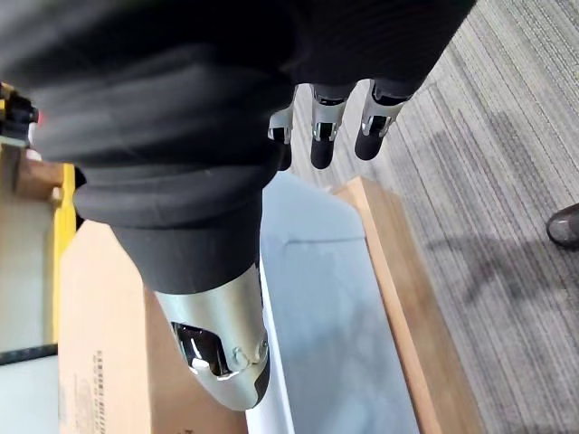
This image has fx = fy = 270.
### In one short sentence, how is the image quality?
The scene is brightly lit but somewhat soft and grainy, with pale areas washed out on the left.

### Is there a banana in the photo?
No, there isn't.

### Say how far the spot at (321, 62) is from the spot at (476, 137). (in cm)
61.4 cm

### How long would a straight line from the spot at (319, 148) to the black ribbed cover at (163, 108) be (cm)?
14.4 cm

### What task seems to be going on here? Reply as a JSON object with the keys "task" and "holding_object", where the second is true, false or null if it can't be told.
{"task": "a robot hand is positioned over or near boxes, perhaps to reach for something", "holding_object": null}

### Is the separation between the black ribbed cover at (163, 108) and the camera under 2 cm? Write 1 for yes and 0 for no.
0

